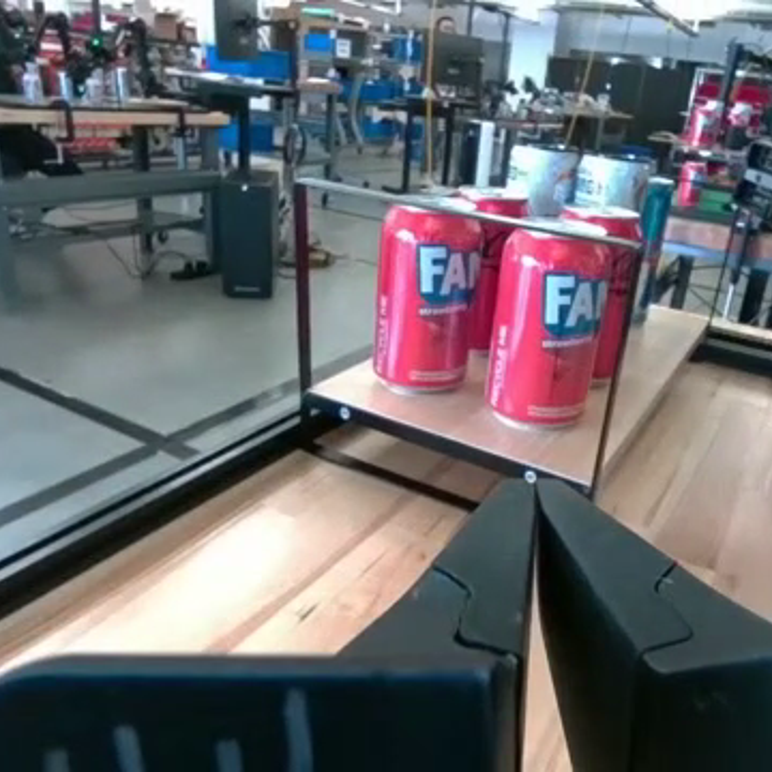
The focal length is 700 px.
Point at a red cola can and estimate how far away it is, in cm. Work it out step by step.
Pixel: (432, 239)
Edges: (416, 391), (434, 211)
Size in the image = √((434 − 416)² + (391 − 211)²) = 181 px
Actual size ≈ 11.7 cm
Distance from the camera = focal length × actual size / size in the image = 700 × 11.7 / 181 = 45.2 cm
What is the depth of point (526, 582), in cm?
7.1
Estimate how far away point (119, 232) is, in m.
3.819
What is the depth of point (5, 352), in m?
2.694
